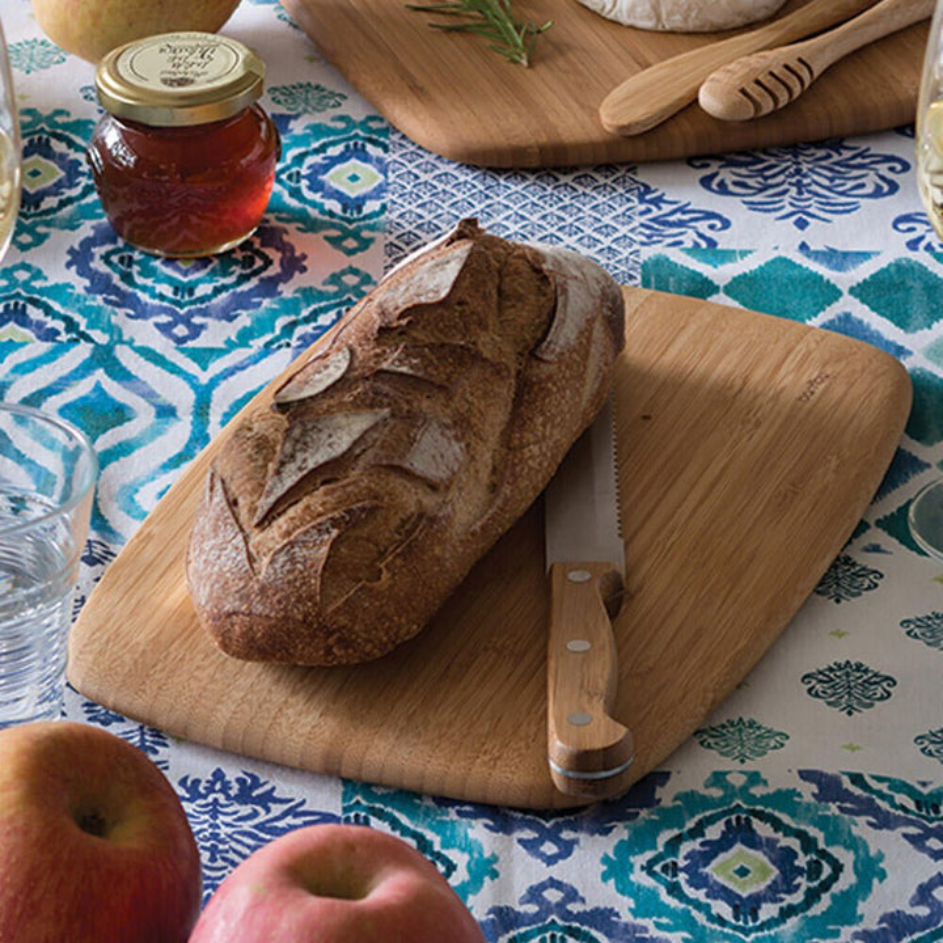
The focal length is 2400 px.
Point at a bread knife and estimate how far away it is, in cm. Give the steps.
Position in the image: (587, 617)
Endpoints: (583, 794), (610, 397)
Apparent size = √((610 - 583)² + (794 - 397)²) = 398 px
Real size ≈ 14.6 cm
Distance = focal length × real size / apparent size = 2400 × 14.6 / 398 = 88.0 cm
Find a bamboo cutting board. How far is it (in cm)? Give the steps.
Position in the image: (476, 675)
Endpoints: (142, 721), (901, 426)
Apparent size = √((901 - 142)² + (721 - 426)²) = 814 px
Real size ≈ 31.4 cm
Distance = focal length × real size / apparent size = 2400 × 31.4 / 814 = 92.6 cm
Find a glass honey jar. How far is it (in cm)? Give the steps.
Position in the image: (182, 143)
Endpoints: (177, 33), (190, 256)
Apparent size = √((190 - 177)² + (256 - 33)²) = 223 px
Real size ≈ 10.3 cm
Distance = focal length × real size / apparent size = 2400 × 10.3 / 223 = 110.9 cm
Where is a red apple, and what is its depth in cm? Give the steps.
Position in the image: (337, 893)
Endpoints: (216, 893), (460, 899)
Apparent size = √((460 - 216)² + (899 - 893)²) = 244 px
Real size ≈ 6.9 cm
Distance = focal length × real size / apparent size = 2400 × 6.9 / 244 = 67.9 cm
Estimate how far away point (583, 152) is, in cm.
120.6
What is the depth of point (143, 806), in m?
0.709
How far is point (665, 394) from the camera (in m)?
1.031
